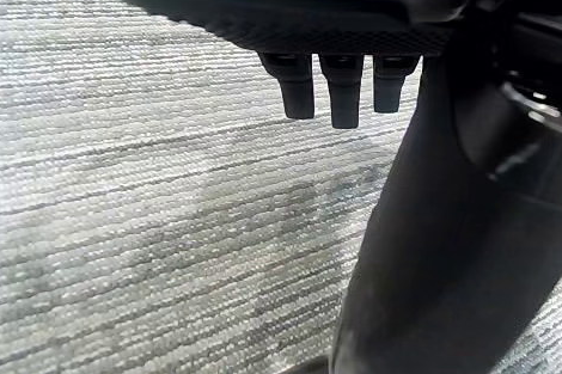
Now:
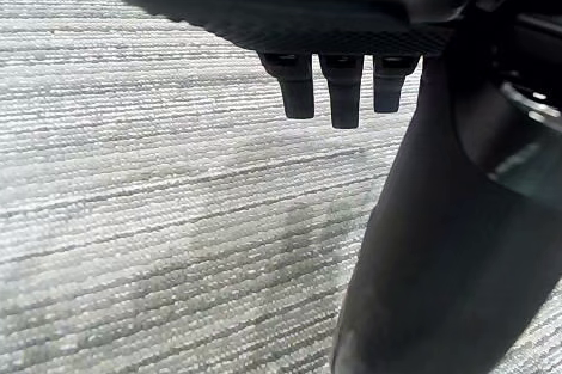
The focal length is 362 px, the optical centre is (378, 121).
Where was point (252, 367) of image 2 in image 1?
[235, 323]
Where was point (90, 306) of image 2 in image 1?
[63, 264]
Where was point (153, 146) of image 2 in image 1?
[125, 104]
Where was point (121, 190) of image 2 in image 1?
[91, 149]
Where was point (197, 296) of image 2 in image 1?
[176, 255]
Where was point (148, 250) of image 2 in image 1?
[122, 209]
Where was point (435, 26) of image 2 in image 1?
on the gripper
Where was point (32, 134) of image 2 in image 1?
out of view
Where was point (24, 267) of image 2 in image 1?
out of view
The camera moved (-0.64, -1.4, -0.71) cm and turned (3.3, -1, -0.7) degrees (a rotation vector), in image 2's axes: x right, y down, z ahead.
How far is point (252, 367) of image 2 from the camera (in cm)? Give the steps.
Match in image 1: (235, 323)
Lens distortion: small
Corrected for the turn = (235, 323) rotated by (-3.3, 1, 0.7) degrees = (235, 348)
Parallax in y = 348 - 367 = -19 px
Pixels from centre = 348 - 121 = 227 px
Depth = (focal length · move down - pixels from centre · move ahead) / parallax = (362 · (-1.4) - 227 · (-0.71)) / (-19) = (-506.8 - (-161.17)) / (-19) = -345.63 / (-19) = 18.2 cm
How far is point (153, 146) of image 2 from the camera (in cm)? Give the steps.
Match in image 1: (125, 104)
Lens distortion: small
Corrected for the turn = (125, 104) rotated by (-3.3, 1, 0.7) degrees = (135, 122)
Parallax in y = 122 - 146 = -24 px
Pixels from centre = 122 - 121 = 1 px
Depth = (focal length · move down - pixels from centre · move ahead) / parallax = (362 · (-1.4) - 1 · (-0.71)) / (-24) = (-506.8 - (-0.71)) / (-24) = -506.09 / (-24) = 21.1 cm
